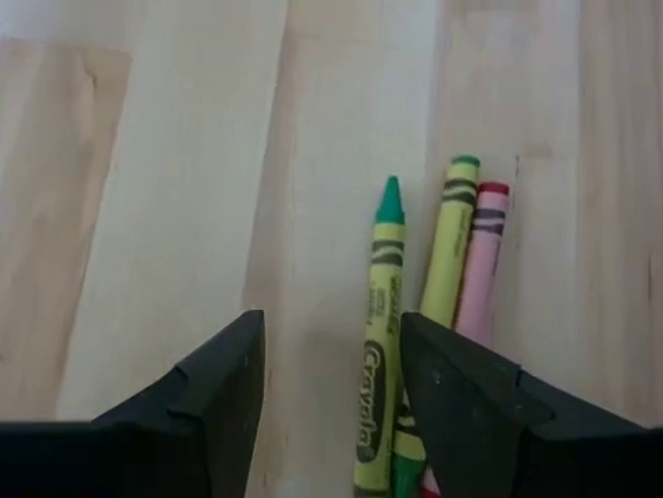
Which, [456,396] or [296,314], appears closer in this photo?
[456,396]

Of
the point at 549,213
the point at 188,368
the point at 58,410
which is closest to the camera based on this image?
the point at 188,368

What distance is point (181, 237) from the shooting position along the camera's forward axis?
0.120 meters

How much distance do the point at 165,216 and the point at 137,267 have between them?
16 mm

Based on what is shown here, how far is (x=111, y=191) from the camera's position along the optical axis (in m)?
0.121

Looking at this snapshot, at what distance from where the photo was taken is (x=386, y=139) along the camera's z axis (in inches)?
5.15

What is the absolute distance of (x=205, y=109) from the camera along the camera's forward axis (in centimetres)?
12.8

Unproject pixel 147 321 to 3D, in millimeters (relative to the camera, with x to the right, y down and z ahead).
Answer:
(-49, 19, 115)

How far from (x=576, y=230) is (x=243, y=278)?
0.307 ft

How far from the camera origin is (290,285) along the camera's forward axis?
0.396ft

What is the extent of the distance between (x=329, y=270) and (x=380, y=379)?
3.1 centimetres

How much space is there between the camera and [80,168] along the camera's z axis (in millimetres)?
122

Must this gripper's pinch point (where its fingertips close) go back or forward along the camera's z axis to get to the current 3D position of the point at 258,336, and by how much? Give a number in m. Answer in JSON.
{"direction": "back", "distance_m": 0.018}

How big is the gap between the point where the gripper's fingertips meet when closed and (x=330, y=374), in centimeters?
1.5

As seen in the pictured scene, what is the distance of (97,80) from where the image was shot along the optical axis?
127 mm

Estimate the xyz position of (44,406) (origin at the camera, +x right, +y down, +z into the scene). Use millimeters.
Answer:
(-74, 41, 109)

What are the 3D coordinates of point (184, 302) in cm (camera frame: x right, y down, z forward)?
(-4.0, 1.4, 11.7)

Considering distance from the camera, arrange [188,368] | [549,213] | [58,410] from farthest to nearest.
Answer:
[549,213] → [58,410] → [188,368]

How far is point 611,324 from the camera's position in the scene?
12.6 centimetres

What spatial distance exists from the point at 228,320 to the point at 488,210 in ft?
0.244

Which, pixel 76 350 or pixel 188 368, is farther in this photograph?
pixel 76 350

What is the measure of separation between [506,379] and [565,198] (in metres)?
0.078

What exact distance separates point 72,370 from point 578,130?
157mm

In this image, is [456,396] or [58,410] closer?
[456,396]

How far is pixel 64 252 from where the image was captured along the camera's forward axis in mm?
117

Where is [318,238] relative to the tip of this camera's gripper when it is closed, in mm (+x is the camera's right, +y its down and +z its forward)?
(-5, -23, 14)

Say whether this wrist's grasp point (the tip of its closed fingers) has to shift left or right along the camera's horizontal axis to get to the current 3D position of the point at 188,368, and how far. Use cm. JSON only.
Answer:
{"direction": "left", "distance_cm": 2.4}
